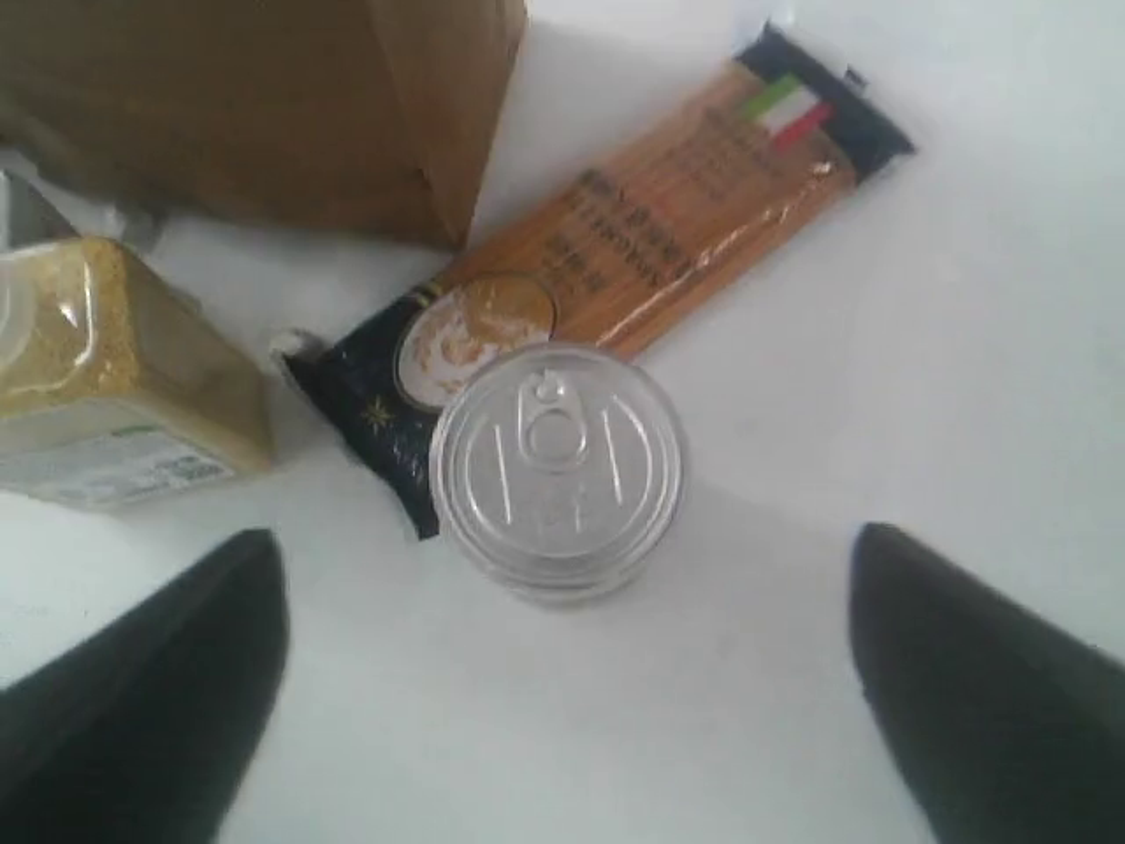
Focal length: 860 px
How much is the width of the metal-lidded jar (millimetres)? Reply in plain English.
From the image, the width of the metal-lidded jar is estimated at 73 mm.

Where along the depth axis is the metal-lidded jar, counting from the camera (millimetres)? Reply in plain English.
The camera sees the metal-lidded jar at a depth of 255 mm.

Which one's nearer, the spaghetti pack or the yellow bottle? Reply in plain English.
Between the spaghetti pack and the yellow bottle, the lens is nearest to the yellow bottle.

